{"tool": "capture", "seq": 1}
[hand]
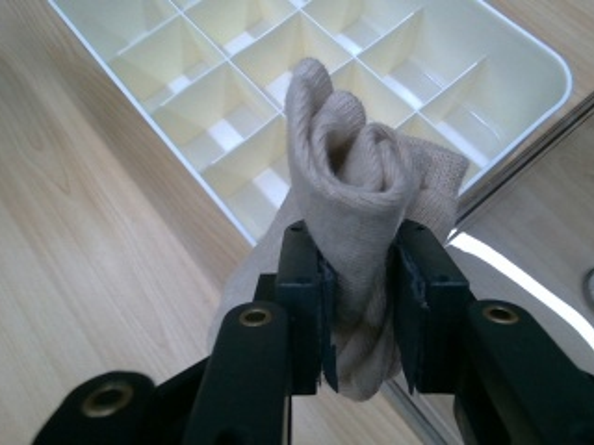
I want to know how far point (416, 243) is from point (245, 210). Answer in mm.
approximately 214mm

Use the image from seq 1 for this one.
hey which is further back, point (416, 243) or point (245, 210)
point (245, 210)

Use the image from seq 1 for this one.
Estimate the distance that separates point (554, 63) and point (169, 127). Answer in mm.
approximately 245mm

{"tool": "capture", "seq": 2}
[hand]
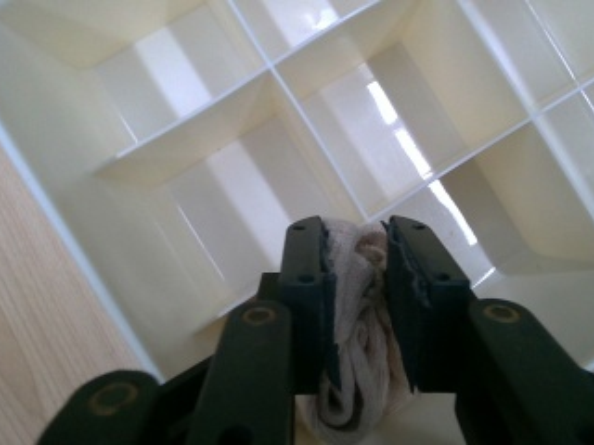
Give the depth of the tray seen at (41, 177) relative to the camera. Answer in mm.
approximately 99mm

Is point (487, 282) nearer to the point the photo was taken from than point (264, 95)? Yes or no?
no

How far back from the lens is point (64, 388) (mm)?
approximately 174mm

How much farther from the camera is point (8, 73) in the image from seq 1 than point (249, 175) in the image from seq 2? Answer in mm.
184mm

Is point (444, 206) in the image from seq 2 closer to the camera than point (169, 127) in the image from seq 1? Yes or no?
yes

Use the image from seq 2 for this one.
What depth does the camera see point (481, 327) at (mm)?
approximately 63mm

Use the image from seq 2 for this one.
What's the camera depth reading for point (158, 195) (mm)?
approximately 169mm

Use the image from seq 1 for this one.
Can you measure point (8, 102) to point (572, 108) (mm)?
approximately 451mm

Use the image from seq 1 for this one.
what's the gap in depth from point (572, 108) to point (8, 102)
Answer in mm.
approximately 55mm

